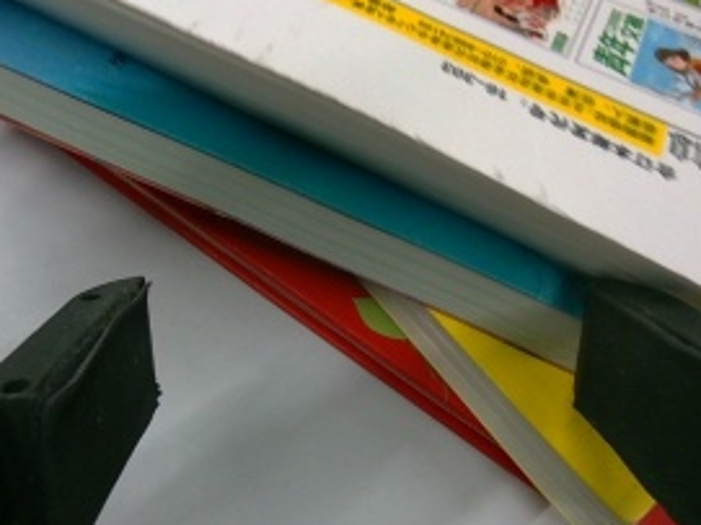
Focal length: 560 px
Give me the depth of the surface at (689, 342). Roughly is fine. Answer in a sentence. In this image, the depth of the surface at (689, 342) is roughly 70 mm.
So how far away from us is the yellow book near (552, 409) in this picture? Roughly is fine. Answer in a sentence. The distance from the camera to the yellow book near (552, 409) comes out to 109 mm.
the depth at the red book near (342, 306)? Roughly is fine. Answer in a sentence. The z-distance from the camera to the red book near (342, 306) is 132 mm.
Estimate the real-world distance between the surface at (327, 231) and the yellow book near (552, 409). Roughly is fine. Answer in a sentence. The distance of the surface at (327, 231) from the yellow book near (552, 409) is about 55 mm.
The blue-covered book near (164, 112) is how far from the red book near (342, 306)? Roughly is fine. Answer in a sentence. Measured point to point, the red book near (342, 306) and the blue-covered book near (164, 112) are 58 mm apart.
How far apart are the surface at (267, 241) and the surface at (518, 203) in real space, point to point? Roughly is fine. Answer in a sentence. The surface at (518, 203) lies at a distance from the surface at (267, 241) of about 68 mm.
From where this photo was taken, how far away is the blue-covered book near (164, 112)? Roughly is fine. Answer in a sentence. From the viewpoint of this photo, the blue-covered book near (164, 112) is 109 mm away.
